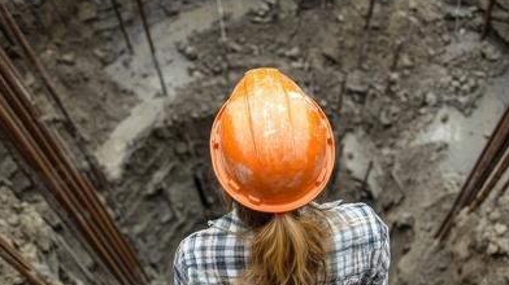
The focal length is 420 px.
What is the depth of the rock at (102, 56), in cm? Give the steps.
Edges: (95, 48), (110, 62)
Physical span ~ 32.0 cm
Span in pixels = sqrt((110 - 95)**2 + (62 - 48)**2) = 21 px
Distance = focal length * physical span / span in pixels = 420 * 32.0 / 21 = 640.0 cm
